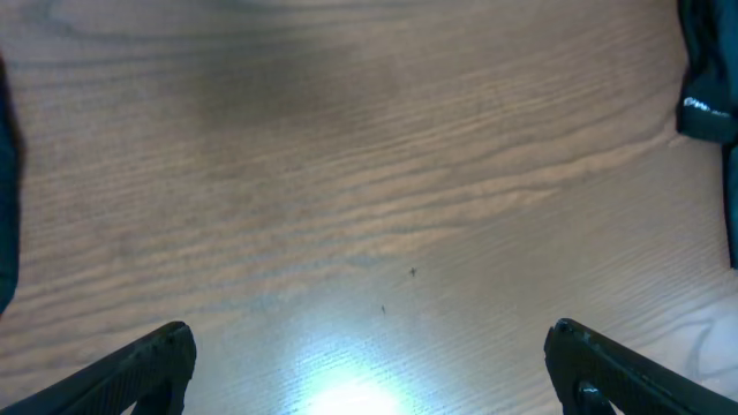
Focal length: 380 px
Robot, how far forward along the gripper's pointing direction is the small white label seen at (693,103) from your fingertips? About 30.9 cm along the axis.
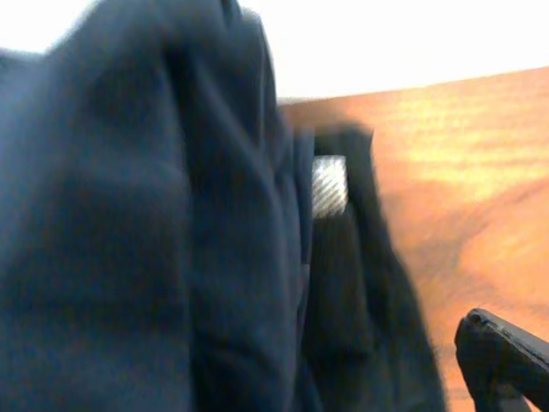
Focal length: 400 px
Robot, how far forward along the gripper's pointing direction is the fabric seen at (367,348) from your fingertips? About 3.4 cm along the axis.
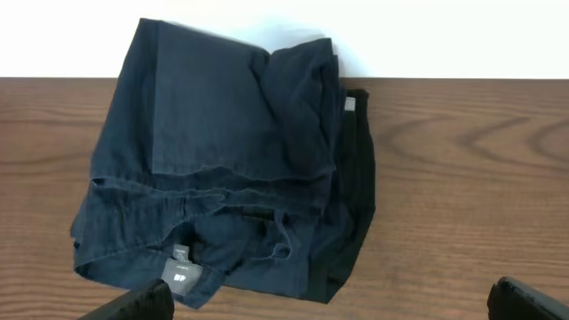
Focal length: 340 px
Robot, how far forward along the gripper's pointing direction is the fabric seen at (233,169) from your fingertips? About 21.7 cm along the axis.
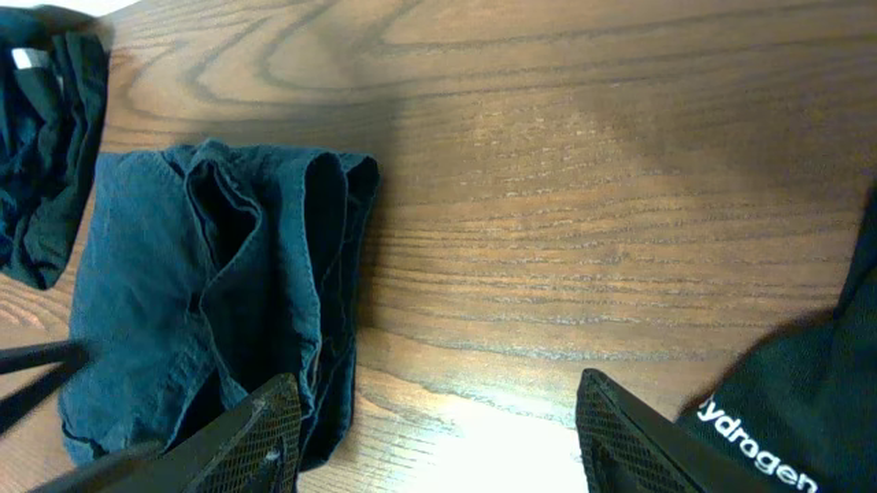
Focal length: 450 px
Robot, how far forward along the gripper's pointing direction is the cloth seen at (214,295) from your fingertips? About 12.1 cm along the axis.
